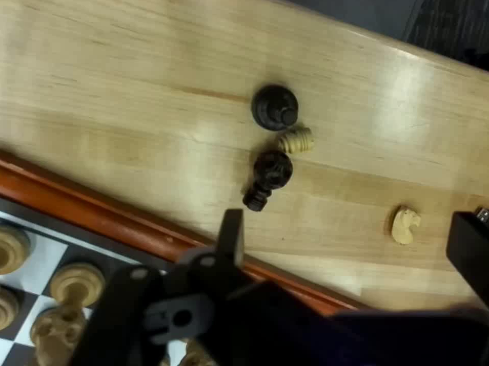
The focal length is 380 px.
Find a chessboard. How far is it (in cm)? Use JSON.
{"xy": [83, 207], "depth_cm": 22.8}
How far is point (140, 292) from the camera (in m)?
0.097
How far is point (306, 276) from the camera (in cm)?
31.4
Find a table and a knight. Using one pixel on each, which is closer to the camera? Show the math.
Table: pixel (139, 100), depth: about 23.0 cm
Knight: pixel (404, 226), depth: about 31.2 cm
Compare the depths: 23.0 < 31.2
Answer: table
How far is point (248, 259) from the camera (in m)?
0.286
